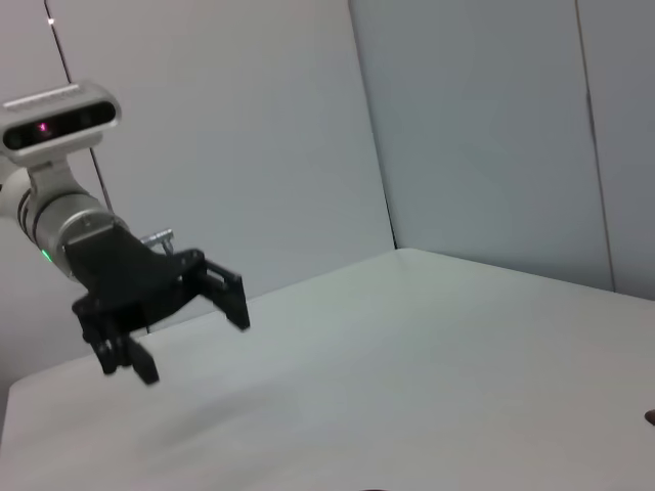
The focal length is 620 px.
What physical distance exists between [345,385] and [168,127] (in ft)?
1.492

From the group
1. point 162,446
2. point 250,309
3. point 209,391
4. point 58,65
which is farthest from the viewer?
point 250,309

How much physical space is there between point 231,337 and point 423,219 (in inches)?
13.53

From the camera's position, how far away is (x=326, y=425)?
507 millimetres

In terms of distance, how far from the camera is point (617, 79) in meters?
0.584

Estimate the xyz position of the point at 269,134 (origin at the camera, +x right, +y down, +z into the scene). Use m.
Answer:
(-0.094, -0.163, 0.896)

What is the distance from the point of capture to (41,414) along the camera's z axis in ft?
2.167

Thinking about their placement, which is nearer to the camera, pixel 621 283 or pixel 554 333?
pixel 554 333

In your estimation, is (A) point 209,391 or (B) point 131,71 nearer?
(A) point 209,391

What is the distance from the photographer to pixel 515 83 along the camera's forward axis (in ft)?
2.281

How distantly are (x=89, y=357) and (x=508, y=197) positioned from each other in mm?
570

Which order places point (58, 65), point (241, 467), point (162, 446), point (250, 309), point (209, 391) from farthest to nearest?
point (250, 309), point (58, 65), point (209, 391), point (162, 446), point (241, 467)

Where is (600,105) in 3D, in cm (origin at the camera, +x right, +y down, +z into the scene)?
(25.9, -13.8, 61.1)

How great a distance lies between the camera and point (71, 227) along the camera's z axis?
0.447 m

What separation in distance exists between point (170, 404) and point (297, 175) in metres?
0.419

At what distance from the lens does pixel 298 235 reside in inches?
36.86

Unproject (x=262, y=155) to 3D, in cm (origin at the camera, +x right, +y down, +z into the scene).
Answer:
(-10.4, -13.2, 89.6)

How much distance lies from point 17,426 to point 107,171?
330mm

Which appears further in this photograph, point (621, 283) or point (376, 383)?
point (621, 283)

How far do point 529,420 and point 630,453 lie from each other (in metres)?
0.074

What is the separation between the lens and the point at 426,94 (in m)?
0.834

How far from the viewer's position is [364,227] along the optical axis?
0.982 metres

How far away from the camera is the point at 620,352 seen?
1.708 ft
